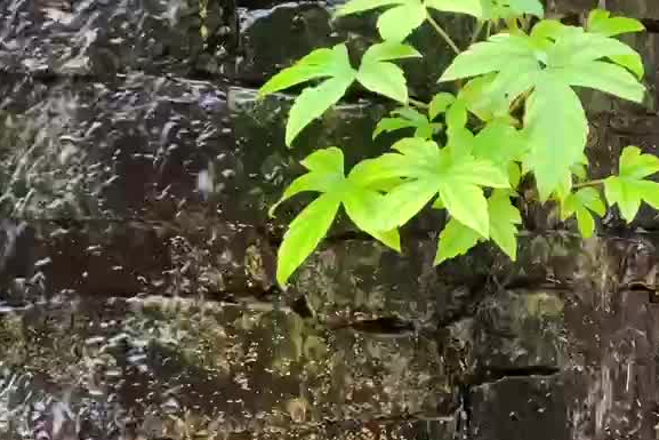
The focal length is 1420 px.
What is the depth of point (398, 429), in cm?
130.5
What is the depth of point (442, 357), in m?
1.32
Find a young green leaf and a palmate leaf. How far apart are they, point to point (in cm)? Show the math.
Young green leaf: at (328, 206), depth ≈ 114.0 cm
Palmate leaf: at (551, 88), depth ≈ 112.1 cm
Offset in the image plane ≈ 20.0 cm
Depth offset = 114.0 - 112.1 = 1.9 cm
Straight-line distance = √(offset in the image plane² + depth offset²) = √(20.0² + 1.9²) = 20.1 cm
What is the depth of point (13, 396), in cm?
116.2
